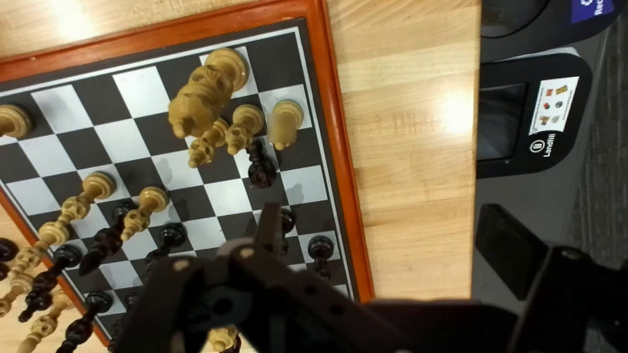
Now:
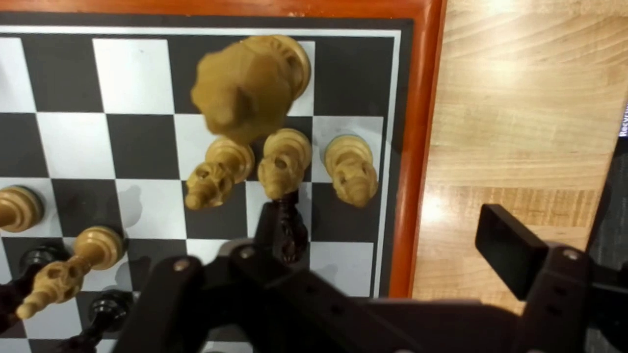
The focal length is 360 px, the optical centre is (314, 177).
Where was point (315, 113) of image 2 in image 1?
[259, 91]
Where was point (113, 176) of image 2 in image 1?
[149, 155]
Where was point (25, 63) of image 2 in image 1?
[78, 98]
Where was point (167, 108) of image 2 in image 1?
[168, 107]
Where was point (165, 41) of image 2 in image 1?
[154, 67]
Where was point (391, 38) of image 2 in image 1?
[293, 33]
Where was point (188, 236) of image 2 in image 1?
[204, 182]
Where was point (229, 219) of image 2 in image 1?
[226, 166]
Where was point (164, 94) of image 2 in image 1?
[164, 99]
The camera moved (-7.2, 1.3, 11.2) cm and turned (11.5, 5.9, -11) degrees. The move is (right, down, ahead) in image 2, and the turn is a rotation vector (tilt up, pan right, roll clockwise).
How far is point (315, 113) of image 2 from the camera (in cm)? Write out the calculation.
Match in image 1: (259, 91)
Lens distortion: small
With the camera's turn undone = (259, 91) rotated by (-11.5, -5.9, 11) degrees = (233, 151)
Parallax in x = 233 − 315 = -82 px
Pixels from centre = 233 − 314 = -81 px
Depth = (focal length × move right − pixels from centre × move ahead) / parallax = (360 × (-7.2) − (-81) × 11.2) / (-82) = (-2592 − (-907.2)) / (-82) = -1684.8 / (-82) = 20.5 cm
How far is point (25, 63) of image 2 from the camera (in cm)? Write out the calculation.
Match in image 1: (78, 98)
Lens distortion: small
With the camera's turn undone = (78, 98) rotated by (-11.5, -5.9, 11) degrees = (45, 120)
Parallax in y = 120 − 63 = 57 px
Pixels from centre = 120 − 177 = -57 px
Depth = (focal length × move down − pixels from centre × move ahead) / parallax = (360 × 1.3 − (-57) × 11.2) / 57 = (468 − (-638.4)) / 57 = 1106.4 / 57 = 19.4 cm
